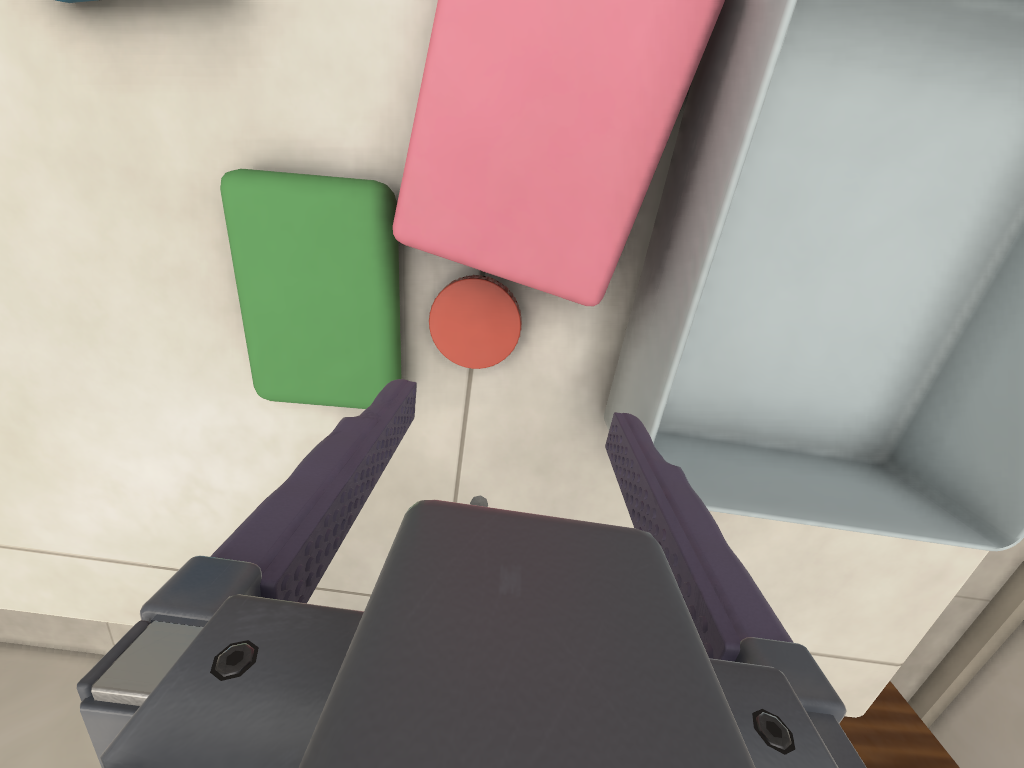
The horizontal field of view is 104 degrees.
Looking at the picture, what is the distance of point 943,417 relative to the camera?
293 mm

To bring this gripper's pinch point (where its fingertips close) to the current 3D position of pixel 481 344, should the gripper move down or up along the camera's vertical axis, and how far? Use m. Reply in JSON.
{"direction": "up", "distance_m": 0.041}

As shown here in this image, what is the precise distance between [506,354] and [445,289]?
0.06 metres

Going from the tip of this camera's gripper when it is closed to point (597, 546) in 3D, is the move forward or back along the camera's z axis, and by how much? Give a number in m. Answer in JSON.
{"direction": "back", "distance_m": 0.123}

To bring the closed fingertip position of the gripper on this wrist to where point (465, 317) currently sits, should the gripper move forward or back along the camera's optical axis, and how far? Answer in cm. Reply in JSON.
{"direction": "forward", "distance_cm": 11.7}

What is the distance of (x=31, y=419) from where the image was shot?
34.5cm

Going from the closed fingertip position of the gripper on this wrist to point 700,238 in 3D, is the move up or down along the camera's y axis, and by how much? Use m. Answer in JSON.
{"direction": "up", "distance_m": 0.084}

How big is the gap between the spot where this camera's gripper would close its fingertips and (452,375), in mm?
161

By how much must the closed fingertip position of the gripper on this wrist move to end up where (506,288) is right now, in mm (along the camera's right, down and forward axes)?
(-4, -80, 117)

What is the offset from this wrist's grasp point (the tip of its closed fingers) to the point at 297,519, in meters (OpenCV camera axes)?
(-0.045, 0.016, -0.084)

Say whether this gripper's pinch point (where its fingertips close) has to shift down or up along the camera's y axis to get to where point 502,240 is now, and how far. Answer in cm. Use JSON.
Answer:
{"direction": "up", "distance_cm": 9.3}

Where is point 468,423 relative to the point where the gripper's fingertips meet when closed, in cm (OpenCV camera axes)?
(-3.7, 2.0, 16.8)

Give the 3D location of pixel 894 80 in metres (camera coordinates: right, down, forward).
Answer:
(0.227, -0.180, 0.240)

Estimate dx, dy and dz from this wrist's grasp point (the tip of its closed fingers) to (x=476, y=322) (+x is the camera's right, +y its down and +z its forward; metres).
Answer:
(-0.026, -0.056, 0.118)

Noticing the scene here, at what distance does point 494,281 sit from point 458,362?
0.210 ft

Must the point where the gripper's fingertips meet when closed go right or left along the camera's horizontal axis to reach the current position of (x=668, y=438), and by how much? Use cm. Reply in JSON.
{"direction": "right", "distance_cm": 12.2}

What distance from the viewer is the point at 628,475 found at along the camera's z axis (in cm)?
13.6

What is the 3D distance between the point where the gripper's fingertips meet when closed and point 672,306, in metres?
0.11

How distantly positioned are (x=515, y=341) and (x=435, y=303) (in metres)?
0.06

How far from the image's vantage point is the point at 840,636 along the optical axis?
416 millimetres
